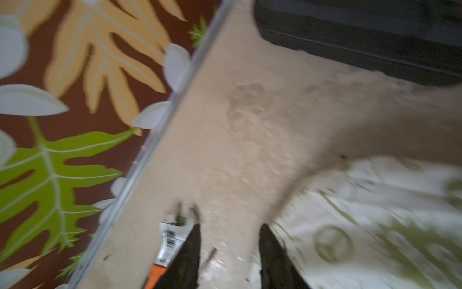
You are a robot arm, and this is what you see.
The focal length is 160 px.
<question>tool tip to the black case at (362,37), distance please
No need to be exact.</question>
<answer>8 inches</answer>
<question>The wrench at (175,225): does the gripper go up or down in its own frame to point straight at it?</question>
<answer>Down</answer>
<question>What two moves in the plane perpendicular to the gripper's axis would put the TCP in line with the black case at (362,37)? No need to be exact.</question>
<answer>Right: 5 inches / up: 4 inches</answer>
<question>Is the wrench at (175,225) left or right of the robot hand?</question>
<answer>Left</answer>
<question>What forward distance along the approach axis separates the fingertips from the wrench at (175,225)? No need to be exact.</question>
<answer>4 inches</answer>
